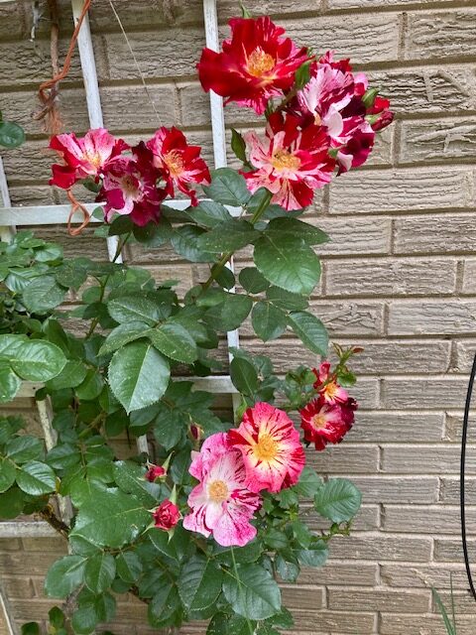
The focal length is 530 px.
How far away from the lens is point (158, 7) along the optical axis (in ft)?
3.12

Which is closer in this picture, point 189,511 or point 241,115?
point 189,511

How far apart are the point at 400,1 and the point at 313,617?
1.41 m

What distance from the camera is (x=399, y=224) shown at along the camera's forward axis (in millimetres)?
1047

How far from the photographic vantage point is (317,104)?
0.58 m

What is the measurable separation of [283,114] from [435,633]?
1.38 m

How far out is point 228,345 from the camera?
1.12 metres

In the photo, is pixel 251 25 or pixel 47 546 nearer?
pixel 251 25

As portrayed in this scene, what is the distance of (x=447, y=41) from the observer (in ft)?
3.08

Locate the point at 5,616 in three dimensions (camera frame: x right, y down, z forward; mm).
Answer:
(-621, 799, 1428)

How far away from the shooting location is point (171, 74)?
3.26ft

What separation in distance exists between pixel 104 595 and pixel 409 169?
990mm

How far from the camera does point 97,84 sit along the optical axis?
100 centimetres

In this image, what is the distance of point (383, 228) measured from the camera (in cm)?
105

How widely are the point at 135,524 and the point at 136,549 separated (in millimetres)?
216

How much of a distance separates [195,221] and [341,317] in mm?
468

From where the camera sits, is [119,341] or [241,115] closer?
[119,341]

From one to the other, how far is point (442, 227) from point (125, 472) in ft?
2.42

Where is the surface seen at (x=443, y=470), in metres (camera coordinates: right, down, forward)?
(0.47, 0.35, 1.21)

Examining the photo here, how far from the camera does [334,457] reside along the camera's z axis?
1.22m

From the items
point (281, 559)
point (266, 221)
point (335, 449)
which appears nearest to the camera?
point (266, 221)

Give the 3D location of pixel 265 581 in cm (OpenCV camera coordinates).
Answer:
(4, 39, 78)

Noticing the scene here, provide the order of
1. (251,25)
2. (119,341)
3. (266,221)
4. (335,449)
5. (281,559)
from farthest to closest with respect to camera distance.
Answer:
(335,449)
(281,559)
(266,221)
(119,341)
(251,25)
